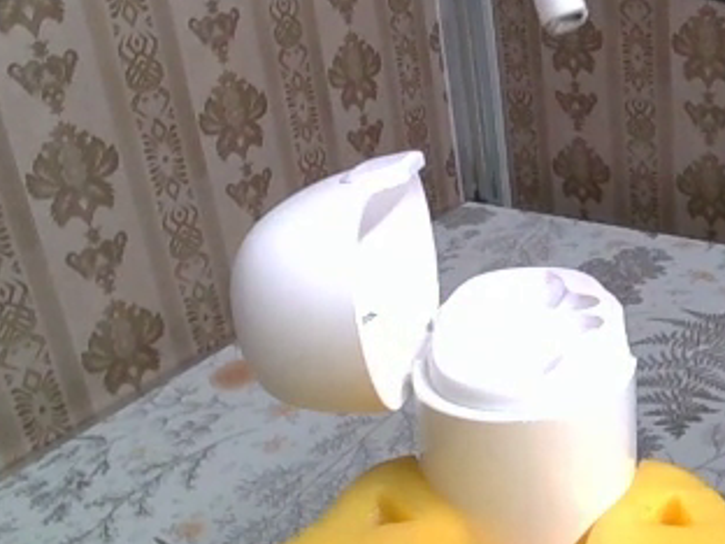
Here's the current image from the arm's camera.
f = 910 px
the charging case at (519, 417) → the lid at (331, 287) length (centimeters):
2
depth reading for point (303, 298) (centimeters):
8
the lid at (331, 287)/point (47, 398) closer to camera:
lid at (331, 287)
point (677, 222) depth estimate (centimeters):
85
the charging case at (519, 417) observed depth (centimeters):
8
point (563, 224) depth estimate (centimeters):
85
